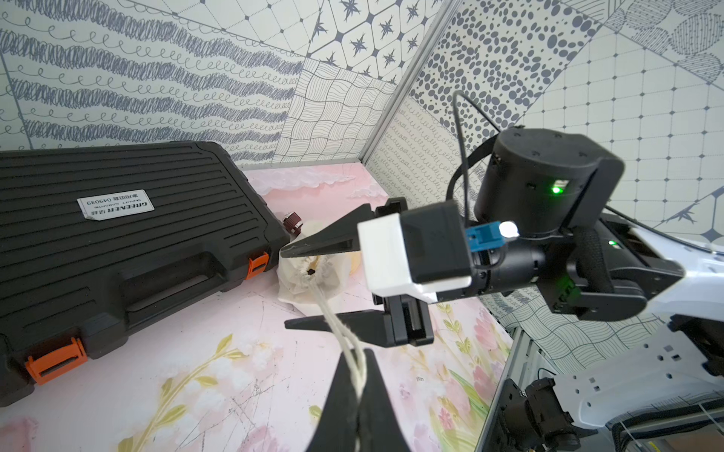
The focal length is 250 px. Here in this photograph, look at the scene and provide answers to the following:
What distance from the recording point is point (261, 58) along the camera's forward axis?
49.3 centimetres

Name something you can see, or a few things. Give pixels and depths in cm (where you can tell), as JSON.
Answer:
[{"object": "black case", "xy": [117, 219], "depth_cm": 33.3}, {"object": "flowered mat", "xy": [196, 313], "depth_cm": 37.9}, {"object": "soil bag", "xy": [329, 281]}, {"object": "orange latch", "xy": [256, 266], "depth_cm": 41.3}]

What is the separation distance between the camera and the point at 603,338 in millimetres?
642

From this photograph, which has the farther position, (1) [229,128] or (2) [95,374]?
(1) [229,128]

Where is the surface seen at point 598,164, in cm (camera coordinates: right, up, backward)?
(14.9, 3.2, -15.7)

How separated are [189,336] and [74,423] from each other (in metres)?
0.119

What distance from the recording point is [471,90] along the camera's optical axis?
72.6 cm

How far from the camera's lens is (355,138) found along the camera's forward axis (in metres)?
0.894

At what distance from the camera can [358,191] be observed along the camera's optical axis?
2.657 feet

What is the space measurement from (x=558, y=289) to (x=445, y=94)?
717mm

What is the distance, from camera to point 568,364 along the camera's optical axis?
700 mm

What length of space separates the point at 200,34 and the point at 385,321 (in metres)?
0.494

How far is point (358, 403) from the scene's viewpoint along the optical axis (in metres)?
0.069

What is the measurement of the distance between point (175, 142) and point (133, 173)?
0.364 feet

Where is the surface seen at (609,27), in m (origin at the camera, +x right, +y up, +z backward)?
(0.526, 0.376, -0.528)

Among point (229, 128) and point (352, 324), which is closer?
point (352, 324)

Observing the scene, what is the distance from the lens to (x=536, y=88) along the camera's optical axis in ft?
2.057

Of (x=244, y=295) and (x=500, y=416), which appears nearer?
(x=244, y=295)
